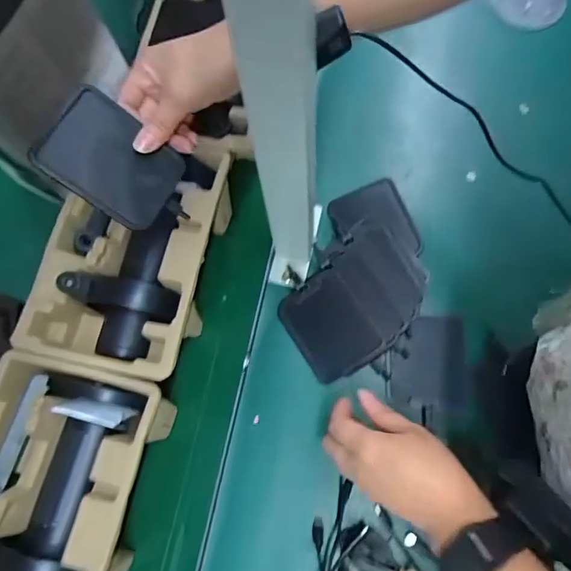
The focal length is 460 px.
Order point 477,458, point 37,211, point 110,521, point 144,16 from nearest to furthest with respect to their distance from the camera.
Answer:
point 110,521 → point 477,458 → point 37,211 → point 144,16

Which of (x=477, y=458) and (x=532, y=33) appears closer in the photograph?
(x=477, y=458)

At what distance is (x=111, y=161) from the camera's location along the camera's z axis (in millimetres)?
366

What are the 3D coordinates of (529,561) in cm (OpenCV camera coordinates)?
(14.6, 16.5, 27.3)

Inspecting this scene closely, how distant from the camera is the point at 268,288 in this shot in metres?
0.503

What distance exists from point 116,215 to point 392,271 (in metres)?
0.276

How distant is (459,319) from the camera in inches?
18.93

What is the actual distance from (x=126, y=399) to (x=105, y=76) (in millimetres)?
304

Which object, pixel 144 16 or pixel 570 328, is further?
pixel 144 16

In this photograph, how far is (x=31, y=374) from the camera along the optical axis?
399mm

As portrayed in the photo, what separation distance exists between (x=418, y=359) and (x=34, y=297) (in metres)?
0.369

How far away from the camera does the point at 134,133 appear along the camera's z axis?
14.65 inches

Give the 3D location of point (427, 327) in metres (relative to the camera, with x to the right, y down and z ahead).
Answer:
(0.149, 0.044, 0.477)

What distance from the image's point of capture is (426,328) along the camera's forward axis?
0.476 m

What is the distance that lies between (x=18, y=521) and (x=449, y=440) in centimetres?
37.8

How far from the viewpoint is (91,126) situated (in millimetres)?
356

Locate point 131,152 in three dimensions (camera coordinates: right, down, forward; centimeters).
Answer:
(-12.5, -10.8, 37.1)

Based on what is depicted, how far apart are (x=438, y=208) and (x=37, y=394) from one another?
466mm

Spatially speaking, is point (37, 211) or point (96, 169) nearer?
point (96, 169)

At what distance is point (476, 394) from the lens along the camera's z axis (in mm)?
447

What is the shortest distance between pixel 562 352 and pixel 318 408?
0.237 m

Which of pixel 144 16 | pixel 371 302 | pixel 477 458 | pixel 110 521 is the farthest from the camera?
pixel 144 16

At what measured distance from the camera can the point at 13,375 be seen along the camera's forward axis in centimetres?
39.4
